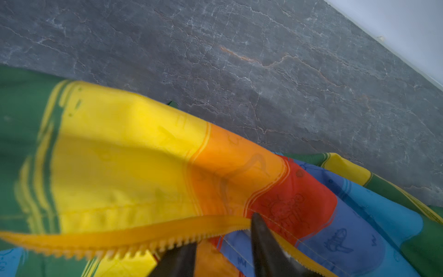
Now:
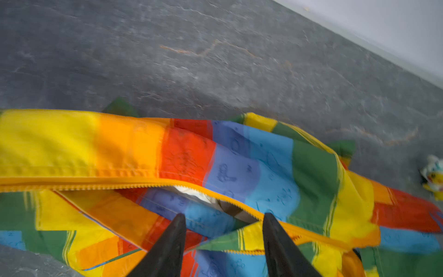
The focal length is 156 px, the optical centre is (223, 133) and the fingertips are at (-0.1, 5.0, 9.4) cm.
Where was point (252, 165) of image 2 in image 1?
[376, 237]
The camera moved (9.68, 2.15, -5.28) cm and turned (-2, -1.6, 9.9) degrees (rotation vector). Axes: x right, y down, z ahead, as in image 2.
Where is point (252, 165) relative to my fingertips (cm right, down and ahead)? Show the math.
Match in image 1: (376, 237)
Lens distortion: small
With the camera's turn undone = (376, 237) rotated by (2, 1.6, -9.9) degrees = (397, 204)
Disparity in x = 397 - 252 = 145 px
Pixels from centre = 397 - 223 = 174 px
Depth = (focal length * move right - pixels from centre * move ahead) / disparity = (156 * 9.68 - 174 * (-5.28)) / 145 = (1510.08 - (-918.72)) / 145 = 2428.8 / 145 = 16.8 cm
Right of the camera = (x - centre x) * depth / focal length = (252 - 223) * 16.8 / 156 = 3.1 cm
Down from the camera = (y - centre y) * depth / focal length = (165 - 133) * 16.8 / 156 = 3.4 cm
Offset = (right, down, depth) - fingertips = (3.1, 3.4, 16.8) - (-0.1, 5.0, 9.4) = (3.2, -1.6, 7.4) cm
Is that point where the fingertips would close? no
